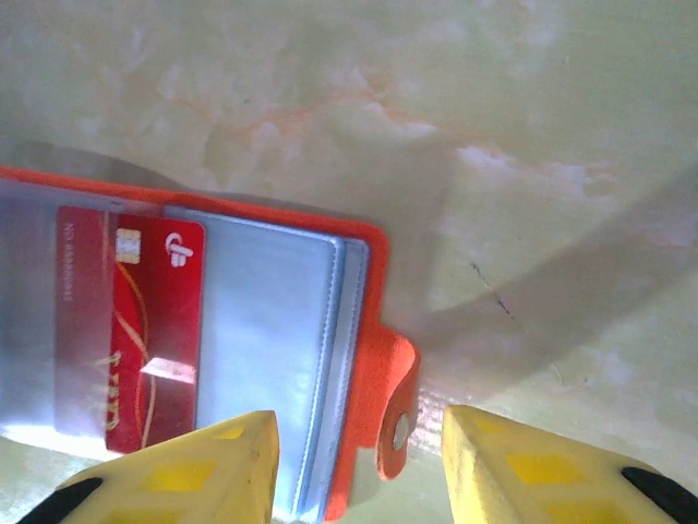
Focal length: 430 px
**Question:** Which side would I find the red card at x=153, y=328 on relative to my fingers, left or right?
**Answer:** left

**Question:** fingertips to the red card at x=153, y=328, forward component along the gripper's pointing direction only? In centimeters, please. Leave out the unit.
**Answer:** 5.1

